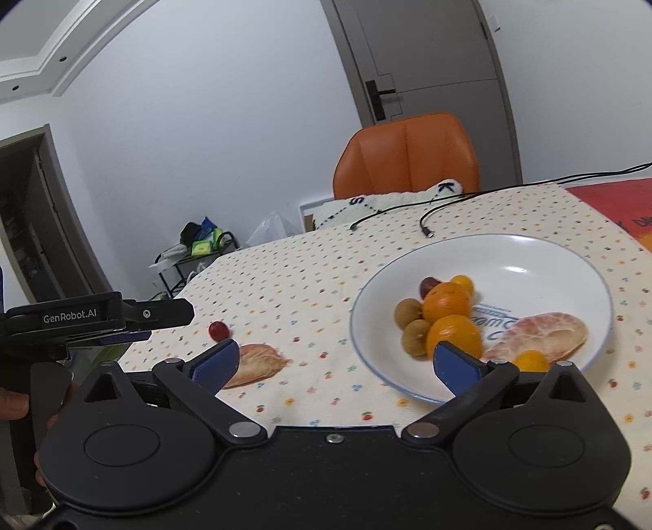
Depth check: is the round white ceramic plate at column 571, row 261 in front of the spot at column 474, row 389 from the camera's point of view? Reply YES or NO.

NO

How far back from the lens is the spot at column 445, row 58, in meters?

Around 1.322 meters.

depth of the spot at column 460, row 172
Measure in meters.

About 0.769 meters.

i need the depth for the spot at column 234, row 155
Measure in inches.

That's 69.8 inches.

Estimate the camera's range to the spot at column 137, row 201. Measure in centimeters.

I'd say 200.7 centimeters.

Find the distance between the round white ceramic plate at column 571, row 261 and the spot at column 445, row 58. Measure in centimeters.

~166.7 centimeters

